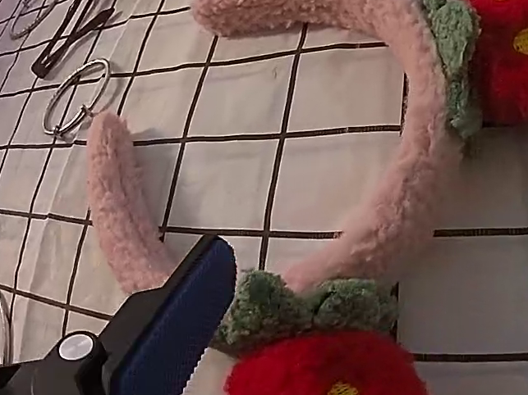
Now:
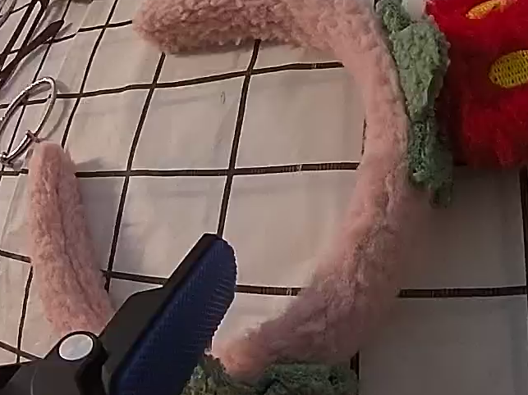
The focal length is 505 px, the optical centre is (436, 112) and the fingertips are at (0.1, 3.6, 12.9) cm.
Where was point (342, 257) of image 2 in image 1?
[392, 188]
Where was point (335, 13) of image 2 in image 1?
out of view
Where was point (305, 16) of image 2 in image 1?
[353, 0]
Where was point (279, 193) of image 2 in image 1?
[327, 153]
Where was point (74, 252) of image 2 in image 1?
[133, 207]
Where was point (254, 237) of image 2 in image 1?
[303, 189]
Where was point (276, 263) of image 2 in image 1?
[322, 212]
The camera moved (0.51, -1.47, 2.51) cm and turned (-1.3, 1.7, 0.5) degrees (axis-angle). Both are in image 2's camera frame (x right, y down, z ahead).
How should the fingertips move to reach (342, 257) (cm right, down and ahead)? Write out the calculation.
Match in image 1: (392, 188)
Lens distortion: small
With the camera's turn undone = (392, 188) rotated by (1.3, -1.7, -0.5) degrees = (378, 177)
Disparity in y = 177 - 257 = -80 px
Pixels from centre = 177 - 112 = 65 px
Depth = (focal length · move down - pixels from centre · move ahead) / disparity = (505 · (-1.47) - 65 · 2.51) / (-80) = (-742.35 - 163.15) / (-80) = -905.5 / (-80) = 11.3 cm
Right of the camera ≈ -2.2 cm
Down from the camera ≈ 3.4 cm
Offset = (right, down, depth) - fingertips = (-2.2, 3.4, 11.3) - (0.1, 3.6, 12.9) = (-2.3, -0.2, -1.6) cm
Between the fingers? maybe
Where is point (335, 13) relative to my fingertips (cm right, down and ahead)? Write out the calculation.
Match in image 1: out of view, so can't triangulate
Depth by eye ≈ 14.8 cm
Right of the camera = (x - centre x) · depth / focal length = (335 - 436) · 14.8 / 505 = -3.0 cm
Down from the camera = (y - centre y) · depth / focal length = (13 - 112) · 14.8 / 505 = -2.9 cm
Offset = (right, down, depth) - fingertips = (-3.0, -2.9, 14.8) - (0.1, 3.6, 12.9) = (-3.1, -6.5, 1.9) cm
Between the fingers? no
